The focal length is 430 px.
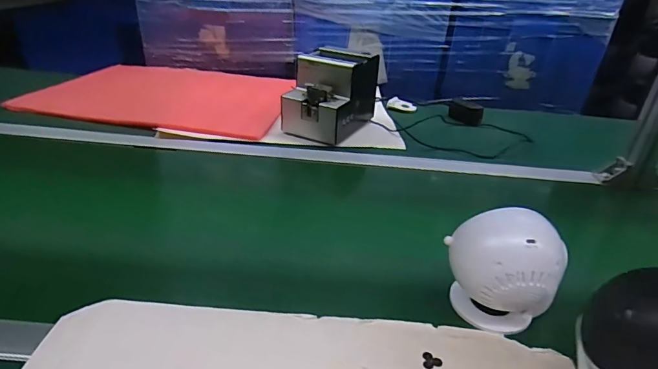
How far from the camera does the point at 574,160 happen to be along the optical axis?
1035 millimetres

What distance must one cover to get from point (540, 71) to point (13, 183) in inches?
48.37

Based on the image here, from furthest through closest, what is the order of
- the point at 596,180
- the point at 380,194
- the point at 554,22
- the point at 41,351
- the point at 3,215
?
the point at 380,194 → the point at 554,22 → the point at 596,180 → the point at 3,215 → the point at 41,351

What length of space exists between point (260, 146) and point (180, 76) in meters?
0.429

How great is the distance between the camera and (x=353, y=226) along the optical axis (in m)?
1.332

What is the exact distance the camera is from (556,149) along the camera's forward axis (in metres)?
1.055

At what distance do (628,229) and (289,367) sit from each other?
2.245 ft

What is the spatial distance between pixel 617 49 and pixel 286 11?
104.1 centimetres

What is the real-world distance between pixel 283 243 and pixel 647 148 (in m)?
0.928

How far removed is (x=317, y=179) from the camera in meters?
1.313

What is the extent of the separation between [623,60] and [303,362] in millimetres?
1448

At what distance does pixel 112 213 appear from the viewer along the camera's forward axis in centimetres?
93.6

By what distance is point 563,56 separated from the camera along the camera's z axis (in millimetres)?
1085

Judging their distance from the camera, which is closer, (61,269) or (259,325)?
(259,325)

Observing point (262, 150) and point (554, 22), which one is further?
point (554, 22)

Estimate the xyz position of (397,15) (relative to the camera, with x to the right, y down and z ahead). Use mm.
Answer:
(177, -438, 1103)

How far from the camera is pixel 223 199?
4.008 feet

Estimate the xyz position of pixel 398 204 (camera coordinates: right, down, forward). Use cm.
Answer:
(21.3, 6.1, 130.7)

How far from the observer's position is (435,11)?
1.083 m

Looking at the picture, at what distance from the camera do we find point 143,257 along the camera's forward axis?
3.419 feet

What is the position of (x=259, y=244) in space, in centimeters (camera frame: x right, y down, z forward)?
(-21.0, 18.0, 128.4)

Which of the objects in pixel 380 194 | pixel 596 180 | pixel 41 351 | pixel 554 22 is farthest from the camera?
pixel 380 194

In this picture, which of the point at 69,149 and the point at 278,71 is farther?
the point at 278,71
